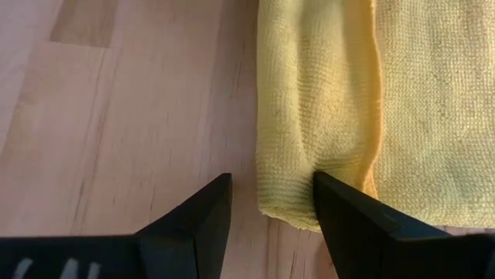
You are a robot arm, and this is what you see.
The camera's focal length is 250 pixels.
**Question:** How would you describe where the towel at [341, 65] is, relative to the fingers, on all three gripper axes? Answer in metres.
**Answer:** right: 0.030; up: 0.048; forward: 0.018

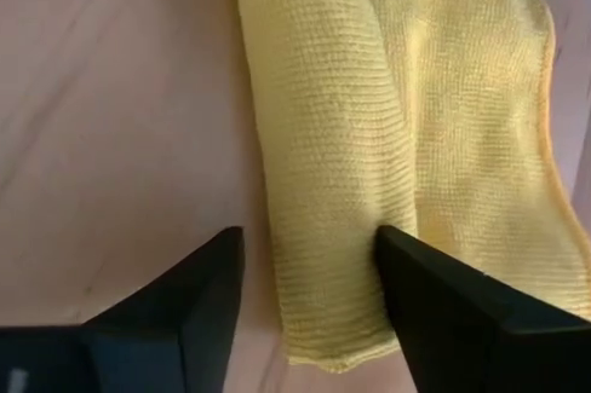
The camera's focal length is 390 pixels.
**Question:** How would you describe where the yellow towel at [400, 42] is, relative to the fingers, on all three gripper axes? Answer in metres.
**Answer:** right: 0.032; up: 0.052; forward: 0.041

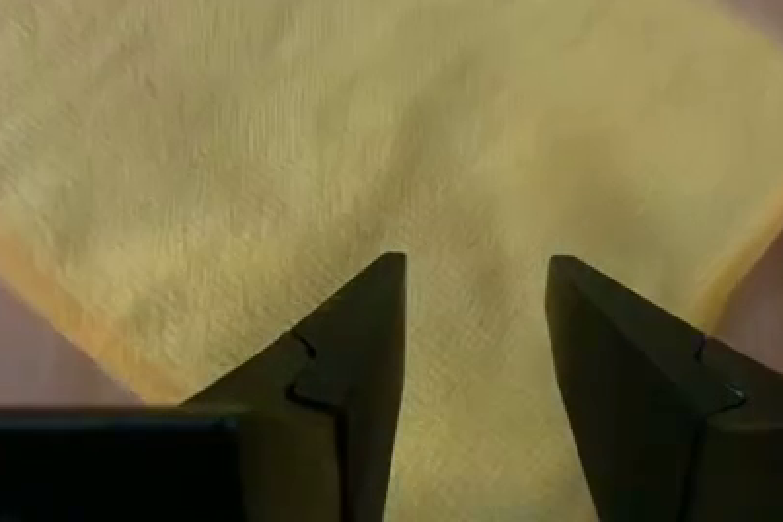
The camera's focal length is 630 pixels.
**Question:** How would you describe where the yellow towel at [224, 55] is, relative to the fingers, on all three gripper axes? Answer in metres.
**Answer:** left: 0.059; up: 0.032; forward: 0.052

